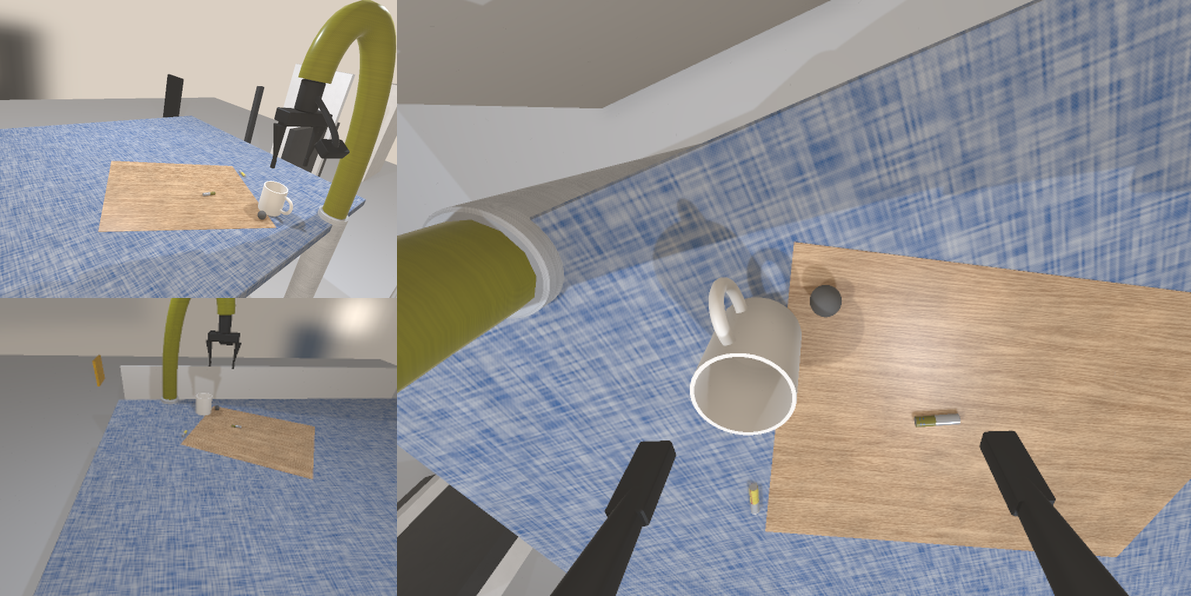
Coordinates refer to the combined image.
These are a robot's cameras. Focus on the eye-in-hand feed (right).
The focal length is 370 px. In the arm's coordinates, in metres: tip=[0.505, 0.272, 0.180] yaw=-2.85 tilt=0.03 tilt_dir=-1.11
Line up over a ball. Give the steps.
Ball: pixel (825, 300)
Spot straight below the gripper: (822, 246)
Gap right in the picture ≈ 0.001 m
Gap up in the picture ≈ -0.035 m
Picture right, in the arm's axes = (cos(yaw), sin(yaw)) = (cos(-2.85), sin(-2.85)) = (-0.958, -0.287)
Picture up, in the arm's axes = (-sin(yaw), cos(yaw)) = (0.287, -0.958)
Move = gap right · picture right + gap up · picture up = 0.001 · (-0.958, -0.287) + (-0.035) · (0.287, -0.958) = (-0.011, 0.033) m
Goal = tip + move = (0.505, 0.272) + (-0.011, 0.033) = (0.494, 0.305) m
Distance to move = √((-0.011)² + 0.033²) = 0.035 m
Lined up before the move (within 0.02 m)? 0.035 ≥ 0.02, so no
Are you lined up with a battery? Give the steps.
Battery: pixel (937, 420)
Spot straight below the gripper: (822, 246)
Gap right in the picture ≈ 0.110 m
Gap up in the picture ≈ -0.180 m
Picture right, in the arm's axes = (cos(yaw), sin(yaw)) = (cos(-2.85), sin(-2.85)) = (-0.958, -0.287)
Picture up, in the arm's axes = (-sin(yaw), cos(yaw)) = (0.287, -0.958)
Move = gap right · picture right + gap up · picture up = 0.110 · (-0.958, -0.287) + (-0.180) · (0.287, -0.958) = (-0.157, 0.141) m
Goal = tip + move = (0.505, 0.272) + (-0.157, 0.141) = (0.348, 0.413) m
Distance to move = √((-0.157)² + 0.141²) = 0.211 m
Lined up (within 0.02 m)? 0.211 ≥ 0.02, so no
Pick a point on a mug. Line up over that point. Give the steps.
Mug: pixel (744, 380)
Spot straight below the gripper: (822, 246)
Gap right in the picture ≈ -0.072 m
Gap up in the picture ≈ -0.110 m
Picture right, in the arm's axes = (cos(yaw), sin(yaw)) = (cos(-2.85), sin(-2.85)) = (-0.958, -0.287)
Picture up, in the arm's axes = (-sin(yaw), cos(yaw)) = (0.287, -0.958)
Move = gap right · picture right + gap up · picture up = -0.072 · (-0.958, -0.287) + (-0.110) · (0.287, -0.958) = (0.037, 0.126) m
Goal = tip + move = (0.505, 0.272) + (0.037, 0.126) = (0.542, 0.398) m
Distance to move = √(0.037² + 0.126²) = 0.131 m
Lined up before the move (within 0.02 m)? 0.131 ≥ 0.02, so no
